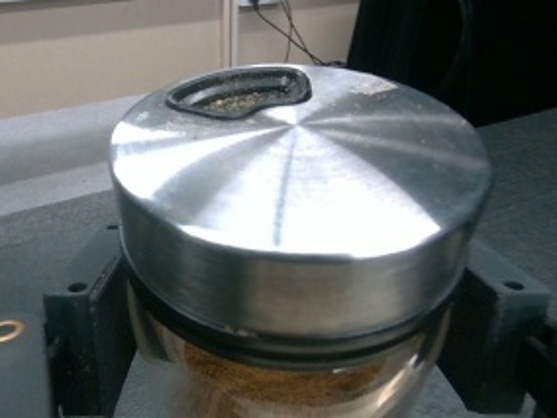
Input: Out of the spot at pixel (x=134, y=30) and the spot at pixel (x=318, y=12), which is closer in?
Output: The spot at pixel (x=134, y=30)
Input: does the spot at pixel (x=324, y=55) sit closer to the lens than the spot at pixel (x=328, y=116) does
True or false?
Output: False
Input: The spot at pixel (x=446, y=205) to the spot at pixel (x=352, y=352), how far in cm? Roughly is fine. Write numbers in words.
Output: Three centimetres
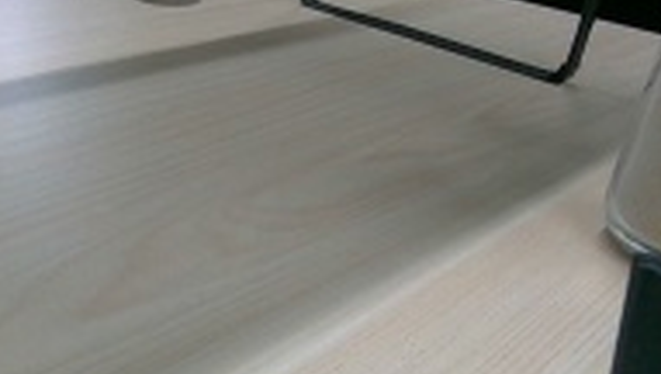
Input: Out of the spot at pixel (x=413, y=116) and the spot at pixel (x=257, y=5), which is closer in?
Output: The spot at pixel (x=413, y=116)
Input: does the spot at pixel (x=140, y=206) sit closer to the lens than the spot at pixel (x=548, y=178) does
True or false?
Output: True
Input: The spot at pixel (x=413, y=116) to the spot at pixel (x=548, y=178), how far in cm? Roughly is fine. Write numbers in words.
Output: Nine centimetres
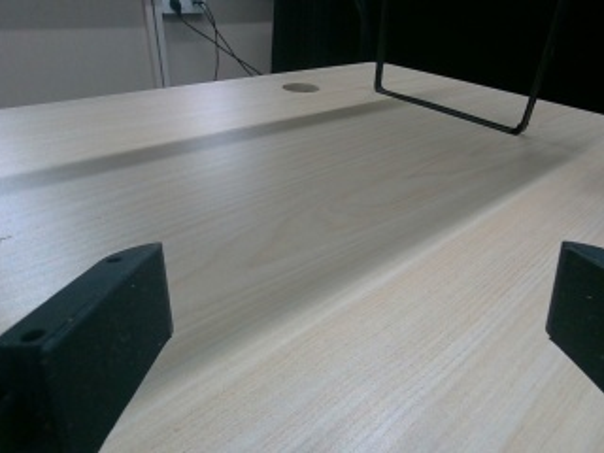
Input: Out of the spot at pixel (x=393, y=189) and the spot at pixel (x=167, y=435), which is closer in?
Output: The spot at pixel (x=167, y=435)
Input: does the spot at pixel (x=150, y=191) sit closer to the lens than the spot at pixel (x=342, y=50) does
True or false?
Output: True
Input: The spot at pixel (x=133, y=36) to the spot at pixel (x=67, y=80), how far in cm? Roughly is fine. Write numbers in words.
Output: Twenty-eight centimetres
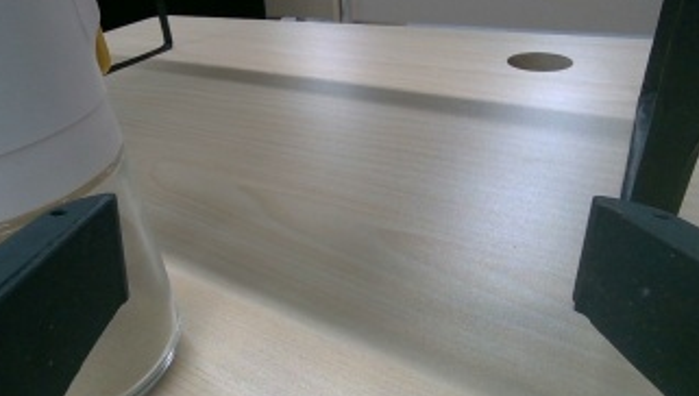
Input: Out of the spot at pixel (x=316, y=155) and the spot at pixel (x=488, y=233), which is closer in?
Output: The spot at pixel (x=488, y=233)
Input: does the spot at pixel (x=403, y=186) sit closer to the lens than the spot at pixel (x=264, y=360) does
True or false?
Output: False
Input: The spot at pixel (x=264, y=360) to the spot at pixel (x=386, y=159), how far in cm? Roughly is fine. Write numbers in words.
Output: Seventeen centimetres
